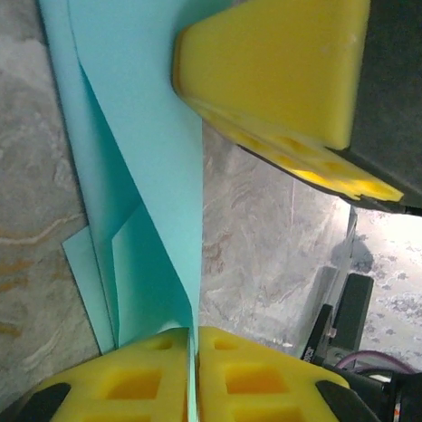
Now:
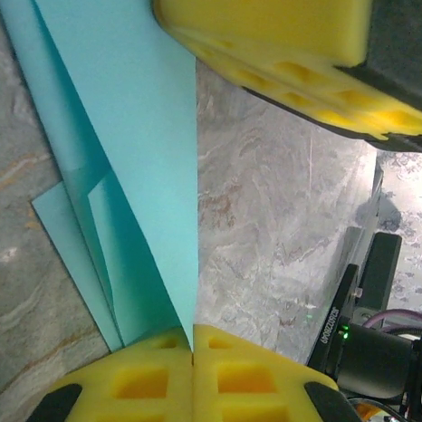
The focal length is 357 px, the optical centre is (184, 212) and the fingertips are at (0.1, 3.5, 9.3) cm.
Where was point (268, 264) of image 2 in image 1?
[251, 307]
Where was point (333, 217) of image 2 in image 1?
[311, 257]
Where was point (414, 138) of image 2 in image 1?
[382, 201]
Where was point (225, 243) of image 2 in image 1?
[214, 287]
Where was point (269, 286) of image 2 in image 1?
[251, 327]
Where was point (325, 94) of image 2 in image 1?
[312, 162]
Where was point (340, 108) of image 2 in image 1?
[324, 172]
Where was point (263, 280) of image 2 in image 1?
[245, 321]
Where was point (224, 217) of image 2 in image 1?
[214, 264]
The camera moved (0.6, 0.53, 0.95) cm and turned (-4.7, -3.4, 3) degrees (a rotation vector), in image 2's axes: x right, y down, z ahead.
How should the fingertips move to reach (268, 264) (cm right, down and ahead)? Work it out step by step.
In image 1: (251, 307)
Lens distortion: small
Corrected for the turn = (251, 307) rotated by (4.7, 3.4, -3) degrees = (276, 273)
Parallax in y = 273 - 264 = 9 px, too small to triangulate
Depth by eye ≈ 15.8 cm
Right of the camera = (x - centre x) · depth / focal length = (268 - 184) · 15.8 / 357 = 3.7 cm
Down from the camera = (y - centre y) · depth / focal length = (264 - 212) · 15.8 / 357 = 2.3 cm
From the fingertips = (right, down, depth) - fingertips = (3.7, 2.3, 15.8) - (0.1, 3.5, 9.3) = (3.6, -1.2, 6.5) cm
Between the fingers? no
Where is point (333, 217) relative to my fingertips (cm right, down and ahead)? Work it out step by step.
In image 1: (311, 257)
Lens distortion: small
Corrected for the turn = (311, 257) rotated by (4.7, 3.4, -3) degrees = (336, 221)
Parallax in y = 221 - 217 = 4 px, too small to triangulate
Depth by eye ≈ 26.5 cm
Right of the camera = (x - centre x) · depth / focal length = (333 - 184) · 26.5 / 357 = 11.1 cm
Down from the camera = (y - centre y) · depth / focal length = (217 - 212) · 26.5 / 357 = 0.4 cm
From the fingertips = (right, down, depth) - fingertips = (11.1, 0.4, 26.5) - (0.1, 3.5, 9.3) = (11.0, -3.1, 17.2) cm
Between the fingers? no
